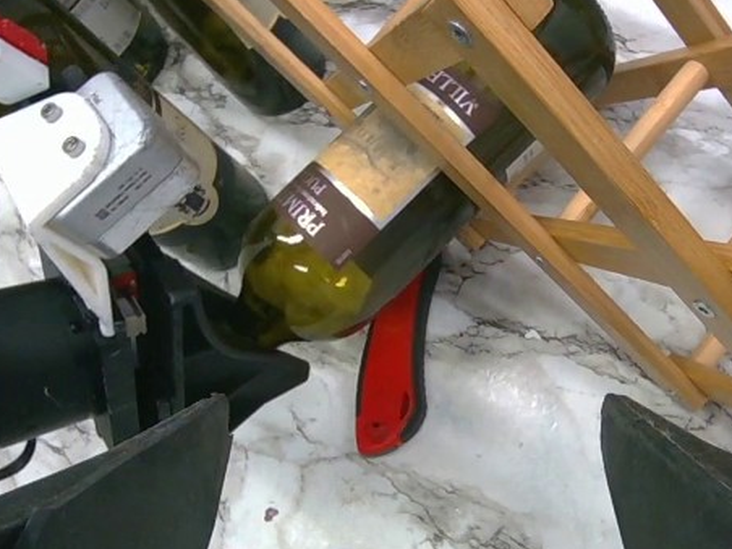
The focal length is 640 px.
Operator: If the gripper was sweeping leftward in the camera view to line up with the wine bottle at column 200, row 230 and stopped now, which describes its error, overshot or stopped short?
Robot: stopped short
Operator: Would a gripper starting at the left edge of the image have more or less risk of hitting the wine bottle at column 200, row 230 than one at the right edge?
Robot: more
